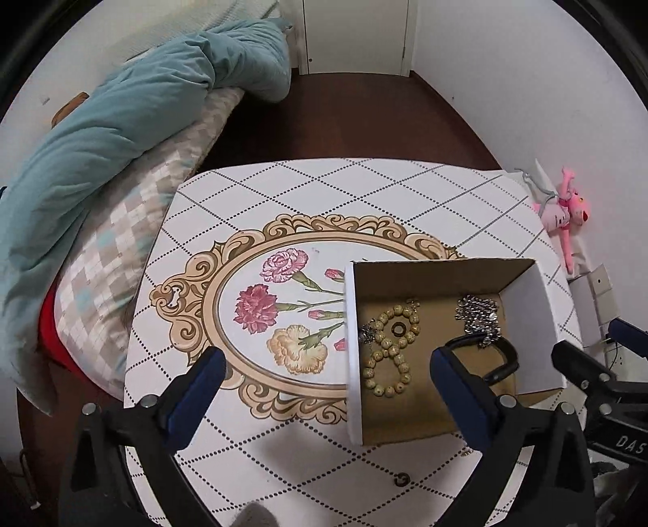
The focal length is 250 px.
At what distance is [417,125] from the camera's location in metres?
1.141

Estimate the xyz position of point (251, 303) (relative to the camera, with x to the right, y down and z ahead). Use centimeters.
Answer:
(-7.2, 2.7, 23.2)

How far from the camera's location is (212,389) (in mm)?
89

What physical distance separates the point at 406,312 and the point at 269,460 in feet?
0.593

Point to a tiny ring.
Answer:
[402,478]

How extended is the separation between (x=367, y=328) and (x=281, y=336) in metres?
0.077

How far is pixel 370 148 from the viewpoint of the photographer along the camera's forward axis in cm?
102.5

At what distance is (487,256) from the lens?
0.818ft

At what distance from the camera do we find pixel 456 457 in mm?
158

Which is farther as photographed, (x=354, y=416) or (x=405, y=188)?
(x=405, y=188)

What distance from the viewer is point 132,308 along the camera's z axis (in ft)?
0.840

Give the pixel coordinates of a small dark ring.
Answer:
[398,329]

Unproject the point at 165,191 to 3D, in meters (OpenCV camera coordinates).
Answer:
(-0.255, -0.133, 0.319)

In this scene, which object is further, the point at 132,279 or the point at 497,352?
the point at 132,279

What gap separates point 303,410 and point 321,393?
22 mm

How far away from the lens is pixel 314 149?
102.5cm

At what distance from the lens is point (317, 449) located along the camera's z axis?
6.75 inches

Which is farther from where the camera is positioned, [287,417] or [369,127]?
[369,127]

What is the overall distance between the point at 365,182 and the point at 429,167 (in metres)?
0.108
